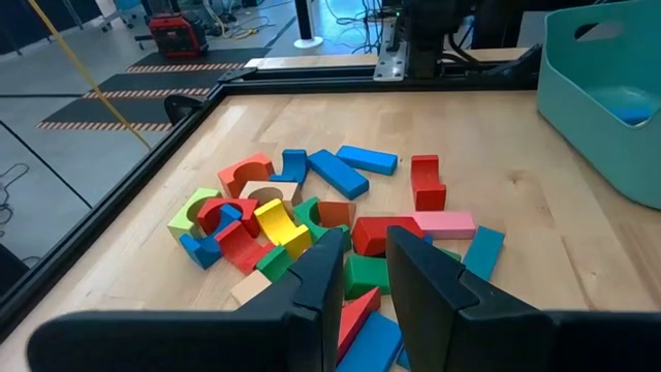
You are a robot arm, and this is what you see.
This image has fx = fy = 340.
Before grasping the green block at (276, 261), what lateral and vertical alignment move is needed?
0.061 meters left; 0.107 meters down
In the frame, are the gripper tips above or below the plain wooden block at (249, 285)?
Above
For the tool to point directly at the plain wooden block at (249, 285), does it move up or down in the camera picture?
Down
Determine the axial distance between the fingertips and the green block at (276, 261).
~0.161 meters
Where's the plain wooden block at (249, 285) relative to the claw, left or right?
Left
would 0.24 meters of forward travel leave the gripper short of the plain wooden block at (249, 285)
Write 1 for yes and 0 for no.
0
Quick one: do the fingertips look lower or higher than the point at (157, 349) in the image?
Higher
